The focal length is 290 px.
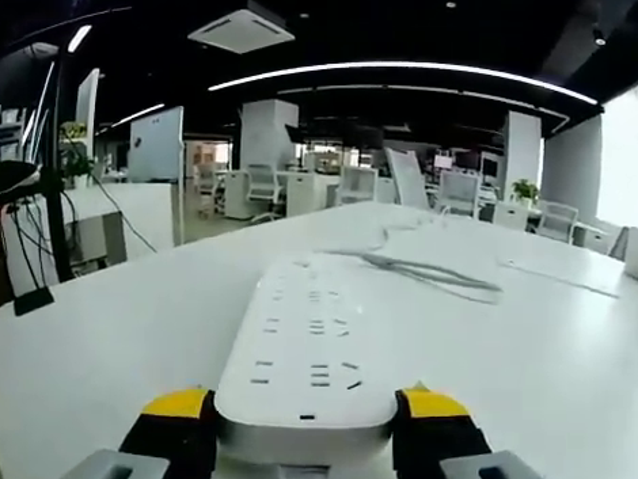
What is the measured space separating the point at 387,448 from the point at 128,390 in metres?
0.15

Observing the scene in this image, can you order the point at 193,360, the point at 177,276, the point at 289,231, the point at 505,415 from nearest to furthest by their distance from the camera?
the point at 505,415 < the point at 193,360 < the point at 177,276 < the point at 289,231

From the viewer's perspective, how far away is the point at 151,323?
19.6cm

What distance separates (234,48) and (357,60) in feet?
5.98

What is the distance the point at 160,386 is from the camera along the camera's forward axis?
5.24 inches

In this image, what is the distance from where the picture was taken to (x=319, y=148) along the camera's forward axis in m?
6.00

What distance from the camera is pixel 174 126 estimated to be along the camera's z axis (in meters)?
1.97

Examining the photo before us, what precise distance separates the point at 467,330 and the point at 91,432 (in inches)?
11.27

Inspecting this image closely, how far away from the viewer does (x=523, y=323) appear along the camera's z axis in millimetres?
233

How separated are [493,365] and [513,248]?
0.53 metres

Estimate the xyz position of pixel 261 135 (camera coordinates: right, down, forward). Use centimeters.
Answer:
(-125.9, -236.0, 601.5)

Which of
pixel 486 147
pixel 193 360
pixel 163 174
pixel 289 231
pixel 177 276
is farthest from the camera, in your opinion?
pixel 486 147

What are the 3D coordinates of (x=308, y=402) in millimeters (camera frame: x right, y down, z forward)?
(-3, 56, 88)

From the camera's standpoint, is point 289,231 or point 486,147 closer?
point 289,231

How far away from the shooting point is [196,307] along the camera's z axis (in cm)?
23.2

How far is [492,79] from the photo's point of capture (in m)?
3.73

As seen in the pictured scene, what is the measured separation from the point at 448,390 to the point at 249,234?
1.358ft

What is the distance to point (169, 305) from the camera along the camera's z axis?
0.23m

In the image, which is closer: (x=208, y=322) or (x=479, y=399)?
(x=479, y=399)

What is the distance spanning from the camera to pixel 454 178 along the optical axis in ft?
9.40

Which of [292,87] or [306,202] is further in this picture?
[292,87]

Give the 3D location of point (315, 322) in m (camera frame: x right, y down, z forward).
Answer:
(-0.002, 0.047, 0.158)

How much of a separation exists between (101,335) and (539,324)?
16.27 inches
